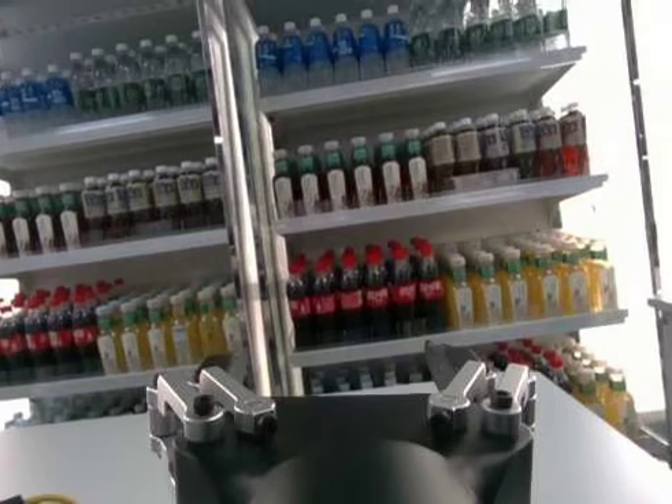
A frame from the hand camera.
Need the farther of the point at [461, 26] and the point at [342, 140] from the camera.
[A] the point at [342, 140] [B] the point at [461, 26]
A
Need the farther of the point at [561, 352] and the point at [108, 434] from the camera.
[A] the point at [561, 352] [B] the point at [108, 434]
A
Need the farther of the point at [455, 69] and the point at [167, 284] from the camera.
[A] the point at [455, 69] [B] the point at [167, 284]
B
